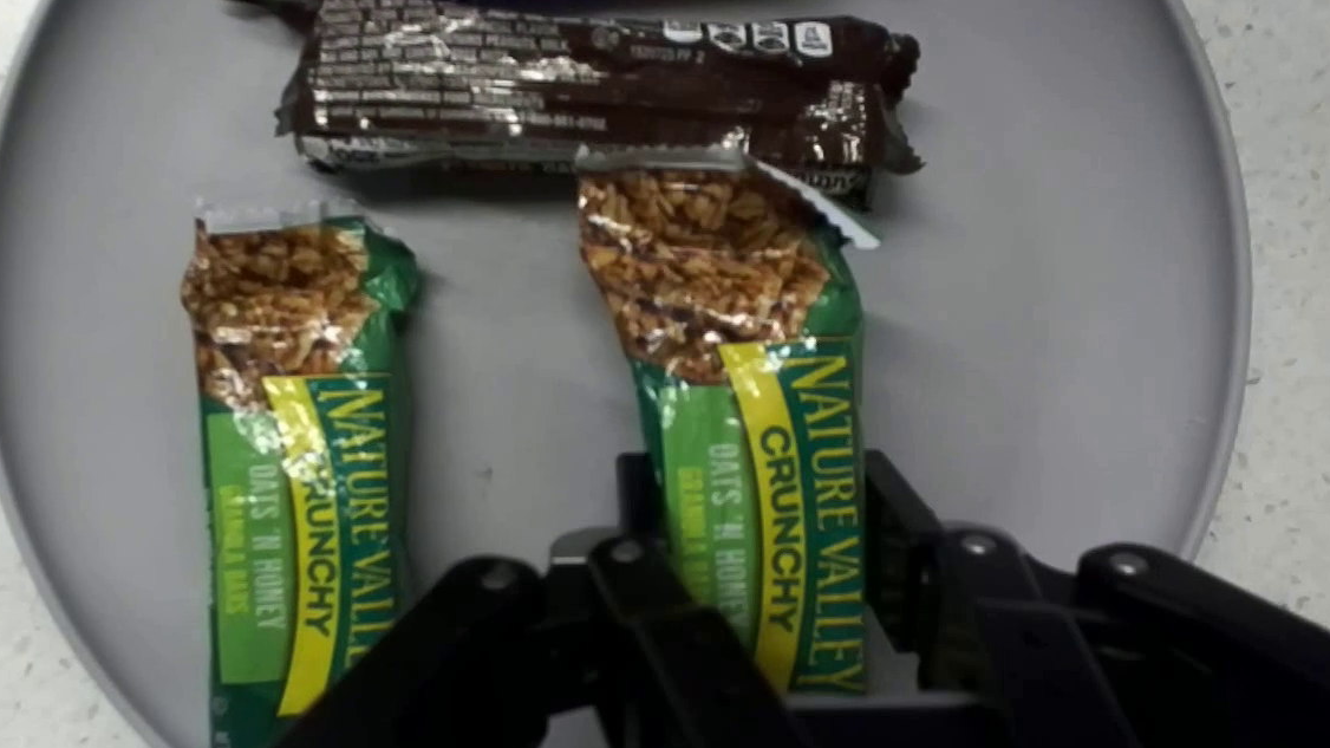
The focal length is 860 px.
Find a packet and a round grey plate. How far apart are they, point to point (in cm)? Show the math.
Packet: at (301, 280), depth ~ 17.9 cm
Round grey plate: at (1053, 278), depth ~ 18.8 cm
Offset across the image ~ 16.1 cm
Depth offset = 18.8 - 17.9 = 0.9 cm
Distance = sqrt(offset across the image**2 + depth offset**2) = sqrt(16.1**2 + 0.9**2) = 16.1 cm
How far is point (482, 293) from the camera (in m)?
0.194
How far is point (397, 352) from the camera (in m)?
0.180
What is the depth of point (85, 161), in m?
0.189
